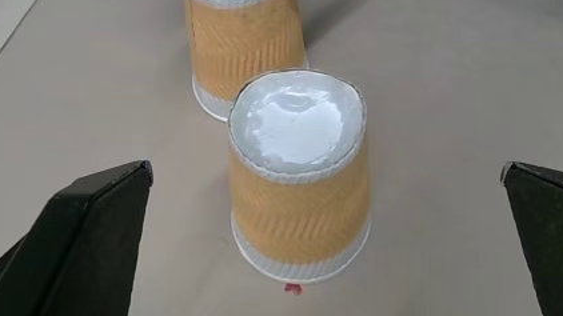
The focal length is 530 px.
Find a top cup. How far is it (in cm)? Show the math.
Position in the image: (244, 24)
Opposite edges: (190, 29), (299, 18)
Size in pixels = √((299 - 190)² + (29 - 18)²) = 110 px
Real size ≈ 5.7 cm
Depth = focal length × real size / size in pixels = 530 × 5.7 / 110 = 27.5 cm
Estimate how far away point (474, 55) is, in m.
0.32
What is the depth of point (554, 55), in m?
0.32
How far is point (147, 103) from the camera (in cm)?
31.4
